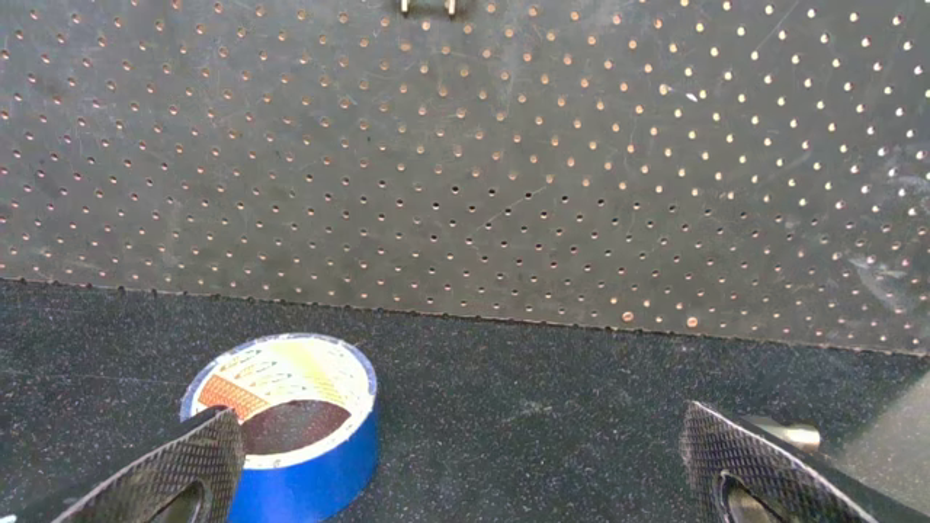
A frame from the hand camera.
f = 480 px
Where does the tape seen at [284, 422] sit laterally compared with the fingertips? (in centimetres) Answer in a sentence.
The left/right gap between the gripper fingers and the tape seen at [284, 422] measures 11.7 cm to the left.
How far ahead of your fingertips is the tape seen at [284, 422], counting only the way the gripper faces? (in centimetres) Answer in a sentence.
Measured along the approach axis, the fingertips are short of the tape seen at [284, 422] by 11.0 cm.
